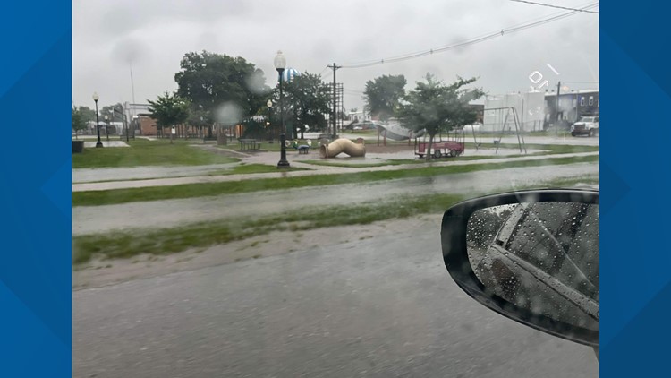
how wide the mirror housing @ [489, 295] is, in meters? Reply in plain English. For the mirror housing @ [489, 295], the width is 0.200 meters.
